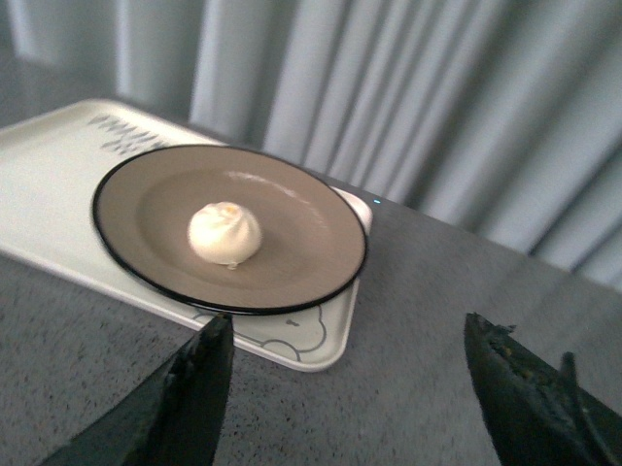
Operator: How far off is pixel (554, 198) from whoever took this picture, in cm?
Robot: about 48.3 cm
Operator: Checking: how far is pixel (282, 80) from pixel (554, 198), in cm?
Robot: about 37.3 cm
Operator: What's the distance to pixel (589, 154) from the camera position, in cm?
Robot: about 44.6 cm
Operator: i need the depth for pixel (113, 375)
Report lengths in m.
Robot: about 0.245 m
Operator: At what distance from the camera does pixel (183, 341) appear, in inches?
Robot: about 11.0 in
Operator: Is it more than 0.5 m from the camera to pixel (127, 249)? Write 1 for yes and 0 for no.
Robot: 0
